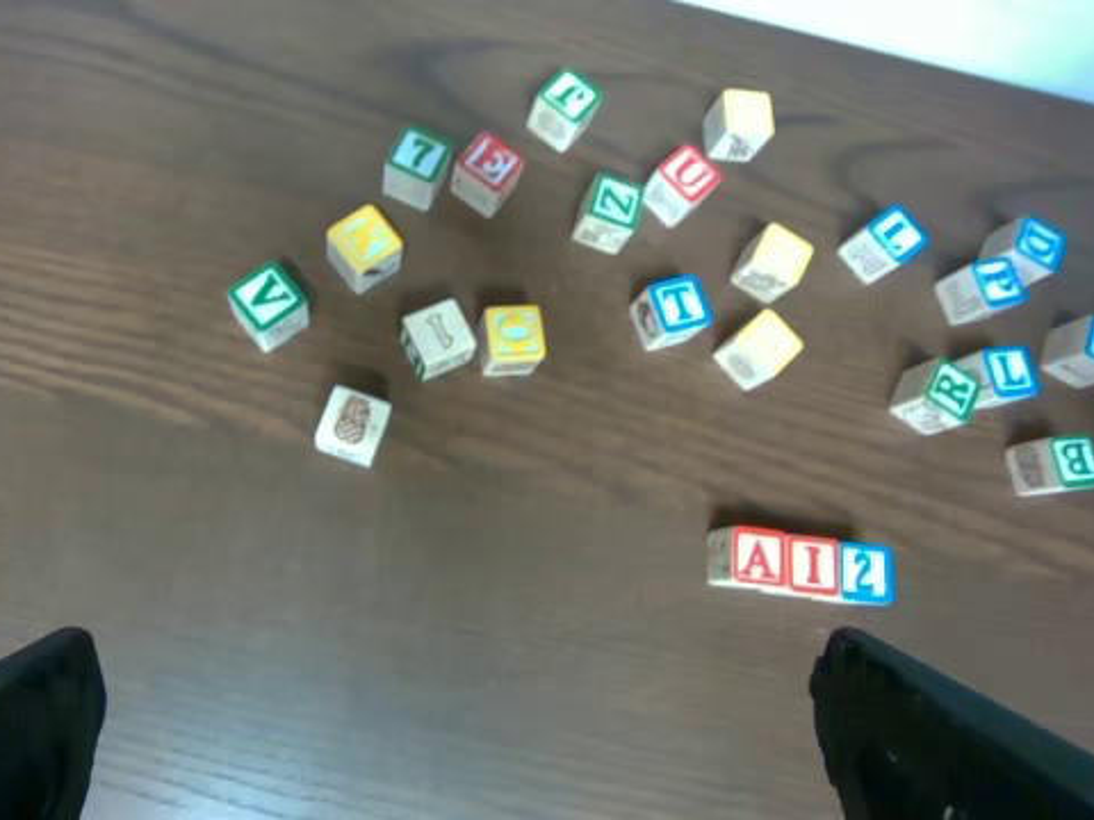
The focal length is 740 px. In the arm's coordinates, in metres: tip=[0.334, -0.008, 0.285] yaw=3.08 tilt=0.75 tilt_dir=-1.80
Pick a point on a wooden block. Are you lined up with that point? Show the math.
Wooden block: pixel (566, 103)
Going straight down, the gripper lands at: (358, 637)
Error right in the image ≈ 0.108 m
Error up in the image ≈ 0.301 m
Image right, in the arm's axes = (cos(yaw), sin(yaw)) = (cos(3.08), sin(3.08)) = (-0.998, 0.062)
Image up, in the arm's axes = (-sin(yaw), cos(yaw)) = (-0.062, -0.998)
Move = error right × image right + error up × image up = 0.108 × (-0.998, 0.062) + 0.301 × (-0.062, -0.998) = (-0.126, -0.294) m
Goal = tip + move = (0.334, -0.008) + (-0.126, -0.294) = (0.208, -0.302) m
Length of the move = √((-0.126)² + (-0.294)²) = 0.320 m
Lined up (within 0.02 m)? 0.320 ≥ 0.02, so no
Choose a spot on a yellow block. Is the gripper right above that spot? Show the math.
Yellow block: pixel (363, 238)
Going straight down, the gripper lands at: (358, 637)
Error right in the image ≈ -0.007 m
Error up in the image ≈ 0.204 m
Image right, in the arm's axes = (cos(yaw), sin(yaw)) = (cos(3.08), sin(3.08)) = (-0.998, 0.062)
Image up, in the arm's axes = (-sin(yaw), cos(yaw)) = (-0.062, -0.998)
Move = error right × image right + error up × image up = -0.007 × (-0.998, 0.062) + 0.204 × (-0.062, -0.998) = (-0.006, -0.204) m
Goal = tip + move = (0.334, -0.008) + (-0.006, -0.204) = (0.328, -0.212) m
Length of the move = √((-0.006)² + (-0.204)²) = 0.204 m
Lined up (within 0.02 m)? 0.204 ≥ 0.02, so no
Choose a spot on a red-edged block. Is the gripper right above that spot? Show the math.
Red-edged block: pixel (814, 554)
Going straight down, the gripper lands at: (358, 637)
Error right in the image ≈ 0.234 m
Error up in the image ≈ 0.042 m
Image right, in the arm's axes = (cos(yaw), sin(yaw)) = (cos(3.08), sin(3.08)) = (-0.998, 0.062)
Image up, in the arm's axes = (-sin(yaw), cos(yaw)) = (-0.062, -0.998)
Move = error right × image right + error up × image up = 0.234 × (-0.998, 0.062) + 0.042 × (-0.062, -0.998) = (-0.236, -0.027) m
Goal = tip + move = (0.334, -0.008) + (-0.236, -0.027) = (0.098, -0.035) m
Length of the move = √((-0.236)² + (-0.027)²) = 0.238 m
Lined up (within 0.02 m)? 0.238 ≥ 0.02, so no
